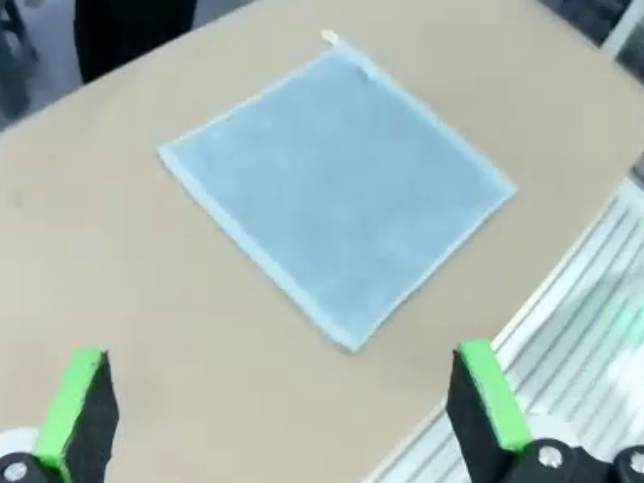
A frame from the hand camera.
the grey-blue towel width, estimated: 0.320 m
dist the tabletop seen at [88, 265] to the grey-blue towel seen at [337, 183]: 0.316 m
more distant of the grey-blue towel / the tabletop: the grey-blue towel
